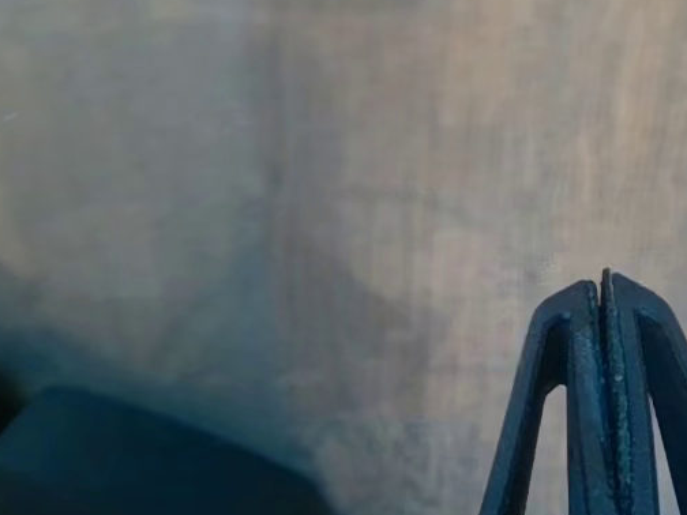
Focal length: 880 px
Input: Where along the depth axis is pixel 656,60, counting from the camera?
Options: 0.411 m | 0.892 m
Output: 0.411 m
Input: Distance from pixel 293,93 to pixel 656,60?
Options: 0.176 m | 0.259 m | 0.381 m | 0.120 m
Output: 0.176 m
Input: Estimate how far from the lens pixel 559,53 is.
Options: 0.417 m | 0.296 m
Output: 0.417 m
